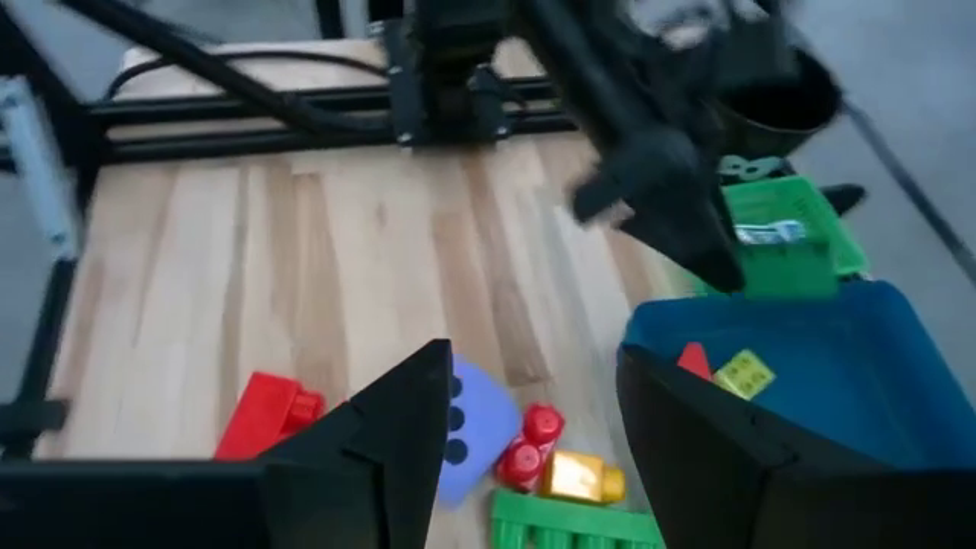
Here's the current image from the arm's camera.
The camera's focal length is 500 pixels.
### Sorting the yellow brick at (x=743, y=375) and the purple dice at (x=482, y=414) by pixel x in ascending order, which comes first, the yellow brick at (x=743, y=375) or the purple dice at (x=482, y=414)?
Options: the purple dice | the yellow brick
the purple dice

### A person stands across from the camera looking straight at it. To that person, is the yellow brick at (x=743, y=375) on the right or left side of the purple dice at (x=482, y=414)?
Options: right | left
left

